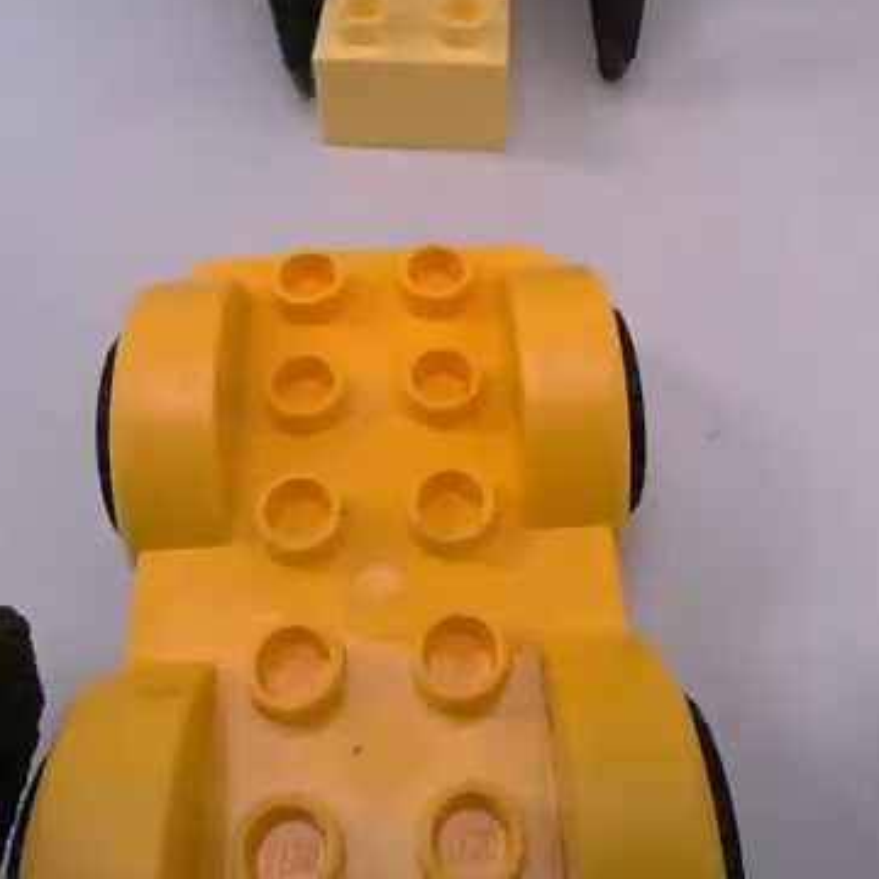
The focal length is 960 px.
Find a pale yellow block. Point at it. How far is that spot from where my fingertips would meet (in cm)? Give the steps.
Where the fingertips would meet: pixel (476, 655), depth ≈ 9.5 cm
Pale yellow block: pixel (413, 96), depth ≈ 16.3 cm
Ahead = object depth - fingertip depth = 16.3 - 9.5 = 6.8 cm
Right of the fingertips ≈ -1.0 cm
Down from the fingertips ≈ -7.0 cm
Total distance = √(ahead² + right² + down²) = √(6.8² + (-1.0)² + (-7.0)²) = 9.8 cm
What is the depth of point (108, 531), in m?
0.13
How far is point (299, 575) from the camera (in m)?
0.10
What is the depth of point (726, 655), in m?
0.12
